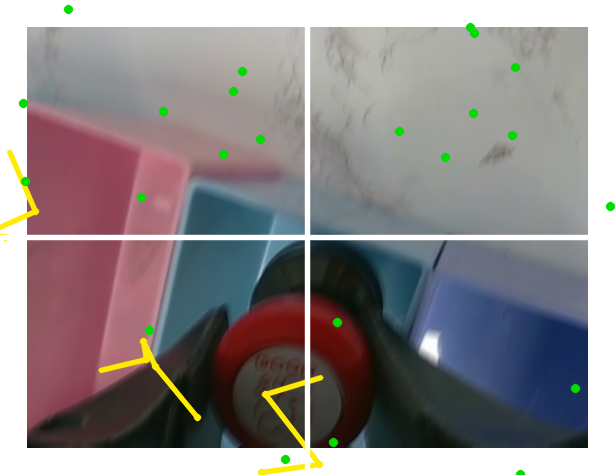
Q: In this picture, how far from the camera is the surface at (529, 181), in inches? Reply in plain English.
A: The range from the camera to the surface at (529, 181) is 7.6 inches.
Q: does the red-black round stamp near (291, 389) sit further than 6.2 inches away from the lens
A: no
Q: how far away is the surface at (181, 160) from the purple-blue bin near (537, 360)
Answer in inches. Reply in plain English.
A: Taking depth into account, the purple-blue bin near (537, 360) and the surface at (181, 160) are 5.8 inches apart.
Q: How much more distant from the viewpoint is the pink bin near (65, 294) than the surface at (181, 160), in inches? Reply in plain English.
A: The depth offset of the pink bin near (65, 294) relative to the surface at (181, 160) is 2.7 inches.
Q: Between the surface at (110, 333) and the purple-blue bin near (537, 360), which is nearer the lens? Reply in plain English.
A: The purple-blue bin near (537, 360) and the surface at (110, 333) differ in depth, and the closer of them is the purple-blue bin near (537, 360).
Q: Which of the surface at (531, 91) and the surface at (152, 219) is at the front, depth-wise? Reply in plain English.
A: Between the surface at (531, 91) and the surface at (152, 219), the one more in the foreground is the surface at (531, 91).
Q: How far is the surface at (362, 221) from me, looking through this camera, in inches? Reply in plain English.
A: The camera is separated from the surface at (362, 221) by 7.1 inches.
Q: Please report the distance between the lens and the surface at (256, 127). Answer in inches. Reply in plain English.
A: Looking through the camera, the surface at (256, 127) is about 8.9 inches away.
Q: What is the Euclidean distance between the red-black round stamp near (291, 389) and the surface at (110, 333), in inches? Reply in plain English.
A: The surface at (110, 333) lies at a distance from the red-black round stamp near (291, 389) of about 7.0 inches.
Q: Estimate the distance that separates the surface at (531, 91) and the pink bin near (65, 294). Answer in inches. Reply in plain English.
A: From the surface at (531, 91) to the pink bin near (65, 294) it is 7.9 inches.
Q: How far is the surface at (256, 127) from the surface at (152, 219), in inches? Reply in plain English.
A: The estimated distance from the surface at (152, 219) to the surface at (256, 127) is 2.5 inches.
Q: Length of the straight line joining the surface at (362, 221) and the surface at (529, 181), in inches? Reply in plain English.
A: From the surface at (362, 221) to the surface at (529, 181) it is 2.5 inches.
